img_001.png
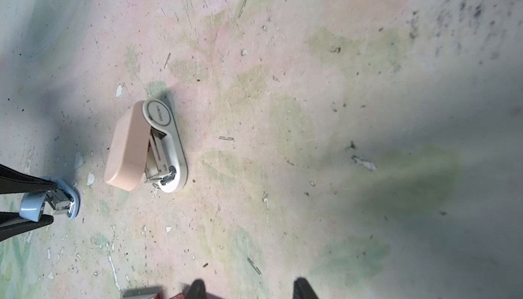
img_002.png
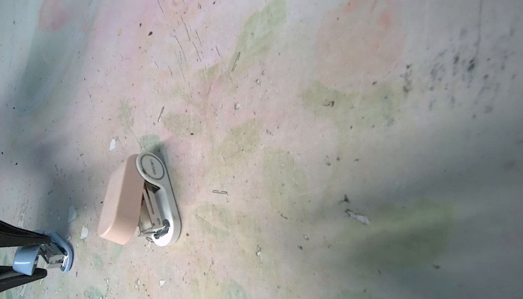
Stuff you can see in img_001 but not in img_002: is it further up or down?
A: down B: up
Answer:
A
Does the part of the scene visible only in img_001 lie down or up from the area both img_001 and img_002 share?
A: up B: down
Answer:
B
